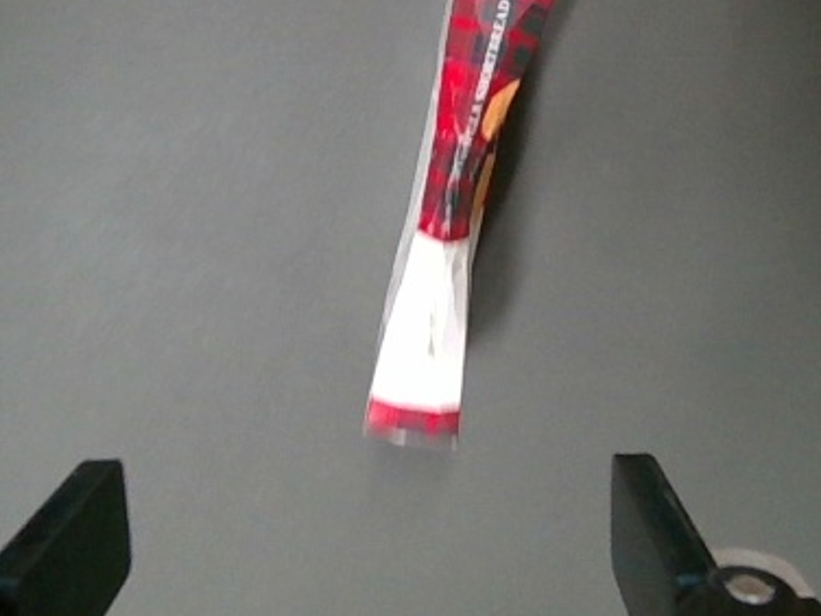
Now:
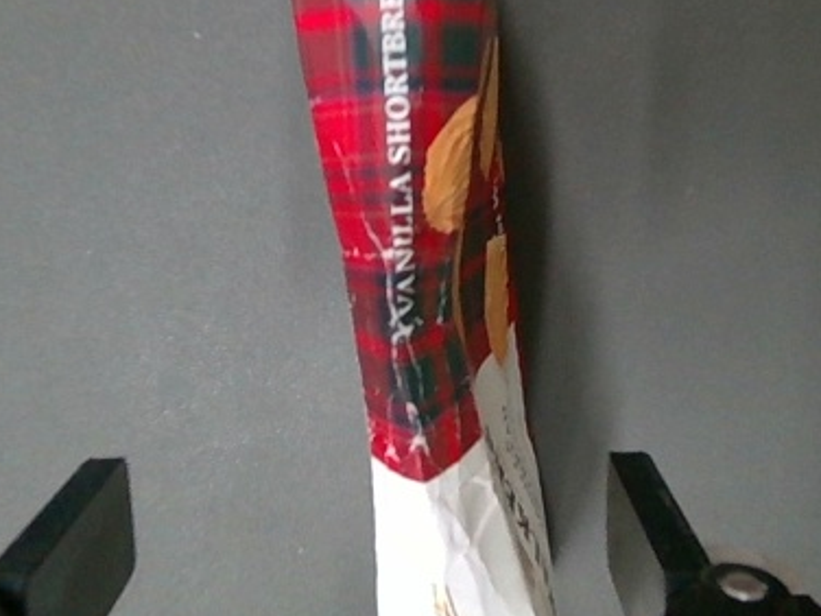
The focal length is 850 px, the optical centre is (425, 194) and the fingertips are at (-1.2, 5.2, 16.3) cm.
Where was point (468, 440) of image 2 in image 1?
[463, 234]
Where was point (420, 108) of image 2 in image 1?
[495, 78]
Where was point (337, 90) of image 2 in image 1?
[460, 57]
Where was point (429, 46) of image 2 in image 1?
[508, 52]
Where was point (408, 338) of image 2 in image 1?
[457, 179]
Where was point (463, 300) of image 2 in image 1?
[480, 176]
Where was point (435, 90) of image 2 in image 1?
[504, 72]
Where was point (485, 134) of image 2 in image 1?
[513, 97]
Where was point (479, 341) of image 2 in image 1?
[476, 199]
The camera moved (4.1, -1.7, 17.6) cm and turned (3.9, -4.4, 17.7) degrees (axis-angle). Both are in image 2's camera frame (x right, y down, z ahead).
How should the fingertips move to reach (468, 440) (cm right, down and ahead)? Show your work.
Match in image 1: (463, 234)
Lens distortion: small
Corrected for the turn = (463, 234) rotated by (-3.9, 4.4, -17.7) degrees = (548, 268)
Parallax in y = 268 - 440 = -172 px
Pixels from centre = 268 - 194 = 74 px
Depth = (focal length * move down - pixels from centre * move ahead) / parallax = (850 * (-1.7) - 74 * 17.6) / (-172) = (-1445 - 1302.4) / (-172) = -2747.4 / (-172) = 16.0 cm
Right of the camera = (x - centre x) * depth / focal length = (468 - 425) * 16.0 / 850 = 0.8 cm
Down from the camera = (y - centre y) * depth / focal length = (440 - 194) * 16.0 / 850 = 4.6 cm
Offset = (right, down, depth) - fingertips = (0.8, 4.6, 16.0) - (-1.2, 5.2, 16.3) = (2.0, -0.6, -0.3) cm
Between the fingers? maybe
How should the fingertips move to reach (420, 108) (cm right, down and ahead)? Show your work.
Match in image 1: (495, 78)
Lens distortion: small
Corrected for the turn = (495, 78) rotated by (-3.9, 4.4, -17.7) degrees = (530, 109)
Parallax in x = 530 - 420 = 110 px
Pixels from centre = 530 - 425 = 105 px
Depth = (focal length * move right - pixels from centre * move ahead) / parallax = (850 * 4.1 - 105 * 17.6) / 110 = (3485 - 1848) / 110 = 1637 / 110 = 14.9 cm
Right of the camera = (x - centre x) * depth / focal length = (420 - 425) * 14.9 / 850 = -0.1 cm
Down from the camera = (y - centre y) * depth / focal length = (108 - 194) * 14.9 / 850 = -1.5 cm
Offset = (right, down, depth) - fingertips = (-0.1, -1.5, 14.9) - (-1.2, 5.2, 16.3) = (1.1, -6.7, -1.4) cm
Between the fingers? no
